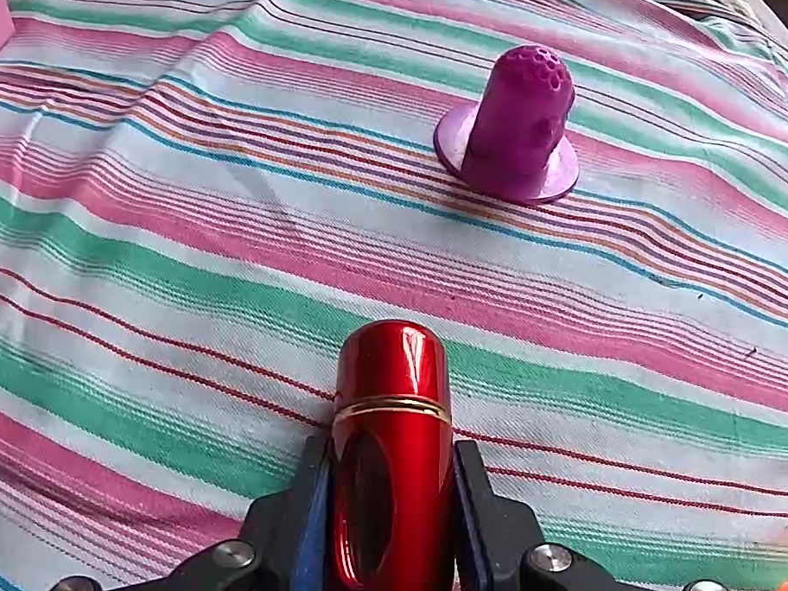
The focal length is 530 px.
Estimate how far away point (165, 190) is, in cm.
16.3
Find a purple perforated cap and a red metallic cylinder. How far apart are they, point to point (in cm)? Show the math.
Purple perforated cap: at (511, 130), depth ≈ 17.2 cm
Red metallic cylinder: at (391, 455), depth ≈ 10.3 cm
Gap across the image ≈ 10.0 cm
Depth gap = 17.2 - 10.3 = 6.9 cm
Distance = √(gap across the image² + depth gap²) = √(10.0² + 6.9²) = 12.1 cm
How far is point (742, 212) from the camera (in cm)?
19.6
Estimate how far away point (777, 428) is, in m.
0.139
